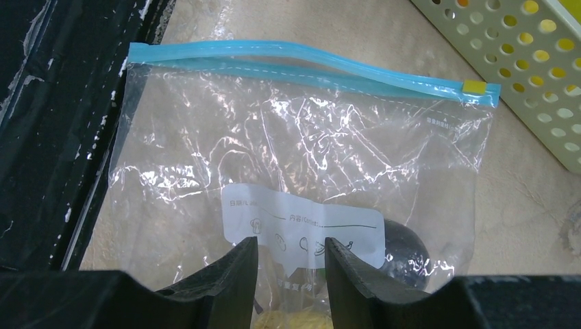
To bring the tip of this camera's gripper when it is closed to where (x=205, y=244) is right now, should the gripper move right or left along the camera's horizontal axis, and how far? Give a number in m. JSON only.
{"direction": "left", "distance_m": 0.063}

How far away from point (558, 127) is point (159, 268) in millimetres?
305

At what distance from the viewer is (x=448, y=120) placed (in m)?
0.235

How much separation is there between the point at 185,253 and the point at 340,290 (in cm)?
15.1

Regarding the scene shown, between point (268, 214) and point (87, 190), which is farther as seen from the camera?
point (87, 190)

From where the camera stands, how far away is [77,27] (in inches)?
8.31

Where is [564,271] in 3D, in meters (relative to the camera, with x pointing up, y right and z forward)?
(-0.083, 0.217, 0.237)

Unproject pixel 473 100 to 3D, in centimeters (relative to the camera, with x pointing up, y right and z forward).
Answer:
(4.7, 12.4, 20.6)

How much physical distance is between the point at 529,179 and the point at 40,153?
0.370 metres

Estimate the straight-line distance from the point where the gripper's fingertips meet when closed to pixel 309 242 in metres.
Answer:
0.023

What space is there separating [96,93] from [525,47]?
292 millimetres

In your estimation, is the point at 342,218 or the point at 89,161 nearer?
the point at 342,218

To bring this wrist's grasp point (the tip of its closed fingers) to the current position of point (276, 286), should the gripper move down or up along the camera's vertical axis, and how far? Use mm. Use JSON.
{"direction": "down", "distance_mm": 31}

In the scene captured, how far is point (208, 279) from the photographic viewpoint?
0.086 metres

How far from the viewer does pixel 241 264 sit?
0.330 feet

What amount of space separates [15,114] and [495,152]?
0.357 meters

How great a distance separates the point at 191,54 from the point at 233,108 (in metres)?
0.046

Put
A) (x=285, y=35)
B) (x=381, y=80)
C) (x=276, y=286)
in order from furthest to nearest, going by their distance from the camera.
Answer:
(x=285, y=35), (x=381, y=80), (x=276, y=286)

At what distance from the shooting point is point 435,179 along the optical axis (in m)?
0.232

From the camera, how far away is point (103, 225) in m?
0.210

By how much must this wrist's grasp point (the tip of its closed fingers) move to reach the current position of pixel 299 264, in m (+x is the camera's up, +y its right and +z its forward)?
(-0.017, 0.004, 0.016)

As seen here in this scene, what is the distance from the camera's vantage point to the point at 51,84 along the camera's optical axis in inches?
8.15

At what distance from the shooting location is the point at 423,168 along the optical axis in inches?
9.13

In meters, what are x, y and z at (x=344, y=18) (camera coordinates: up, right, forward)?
(0.118, 0.039, 0.233)

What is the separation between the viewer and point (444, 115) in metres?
0.235

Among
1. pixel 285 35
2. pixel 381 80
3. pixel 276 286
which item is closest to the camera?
pixel 276 286
